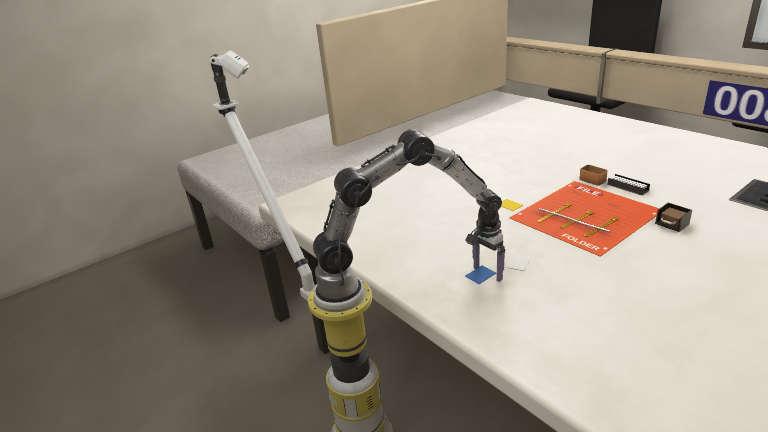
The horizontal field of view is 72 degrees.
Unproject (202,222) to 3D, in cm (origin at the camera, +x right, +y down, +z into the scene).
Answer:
(-114.9, 4.1, 334.5)

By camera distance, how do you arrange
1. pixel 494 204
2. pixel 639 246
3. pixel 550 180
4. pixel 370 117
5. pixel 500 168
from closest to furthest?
pixel 494 204, pixel 639 246, pixel 550 180, pixel 500 168, pixel 370 117

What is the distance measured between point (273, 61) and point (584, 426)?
10.674ft

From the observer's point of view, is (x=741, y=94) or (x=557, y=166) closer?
(x=557, y=166)

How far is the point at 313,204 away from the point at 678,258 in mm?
1301

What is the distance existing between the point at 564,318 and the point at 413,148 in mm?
617

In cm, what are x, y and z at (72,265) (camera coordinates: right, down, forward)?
(-196.2, 31.2, 332.9)

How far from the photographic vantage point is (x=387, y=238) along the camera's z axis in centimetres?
185.1

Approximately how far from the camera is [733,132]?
3.84 m

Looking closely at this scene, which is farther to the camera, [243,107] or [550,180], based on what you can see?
[243,107]

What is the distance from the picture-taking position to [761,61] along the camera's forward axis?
11.640ft

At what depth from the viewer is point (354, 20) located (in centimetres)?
267.2

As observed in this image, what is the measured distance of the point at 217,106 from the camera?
1559mm

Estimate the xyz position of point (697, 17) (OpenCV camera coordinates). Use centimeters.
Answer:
(222.4, -140.8, 374.9)

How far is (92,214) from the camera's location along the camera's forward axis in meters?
3.30

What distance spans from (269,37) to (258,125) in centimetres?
61.4

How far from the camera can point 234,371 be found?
2452 millimetres

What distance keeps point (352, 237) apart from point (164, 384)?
125.4 cm

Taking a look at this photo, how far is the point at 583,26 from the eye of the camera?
4.44 meters

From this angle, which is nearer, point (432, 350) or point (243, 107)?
point (432, 350)

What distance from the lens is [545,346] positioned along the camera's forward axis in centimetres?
133.3

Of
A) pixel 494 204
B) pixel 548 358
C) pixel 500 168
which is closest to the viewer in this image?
pixel 548 358

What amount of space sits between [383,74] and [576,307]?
185.6 centimetres
